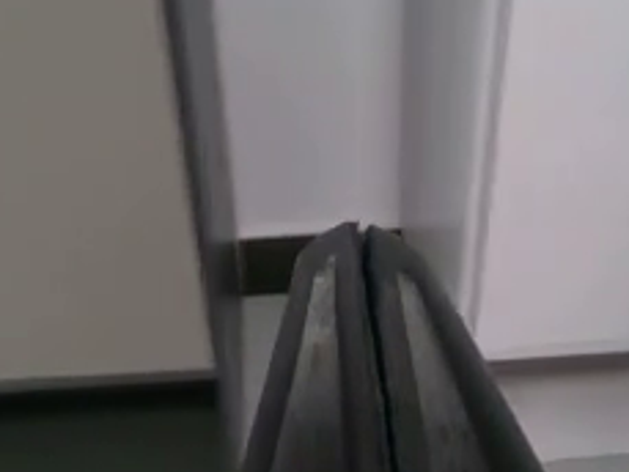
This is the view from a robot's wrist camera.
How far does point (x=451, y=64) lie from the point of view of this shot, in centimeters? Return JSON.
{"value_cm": 62.2}
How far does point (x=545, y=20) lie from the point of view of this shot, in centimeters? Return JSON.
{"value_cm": 52.8}
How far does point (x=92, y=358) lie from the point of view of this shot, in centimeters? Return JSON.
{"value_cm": 64.4}
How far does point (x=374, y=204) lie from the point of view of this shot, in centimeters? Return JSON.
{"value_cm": 90.8}
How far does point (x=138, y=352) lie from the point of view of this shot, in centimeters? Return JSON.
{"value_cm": 64.4}
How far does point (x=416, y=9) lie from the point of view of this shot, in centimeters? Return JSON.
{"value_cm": 73.0}
